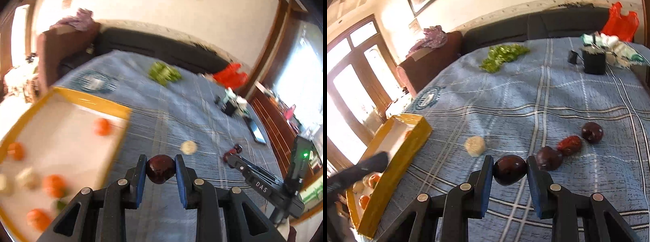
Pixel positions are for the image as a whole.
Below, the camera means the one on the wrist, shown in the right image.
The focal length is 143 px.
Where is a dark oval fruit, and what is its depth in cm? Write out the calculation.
Location: (509, 170)
Edges: (502, 156), (516, 182)
Size in the image = sqrt((516 - 502)^2 + (182 - 156)^2) = 30 px
True size ≈ 2.4 cm
Depth = focal length * true size / size in the image = 143 * 2.4 / 30 = 11.4 cm
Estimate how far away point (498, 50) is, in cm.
46.2
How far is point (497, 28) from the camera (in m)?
1.280
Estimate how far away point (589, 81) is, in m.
0.221
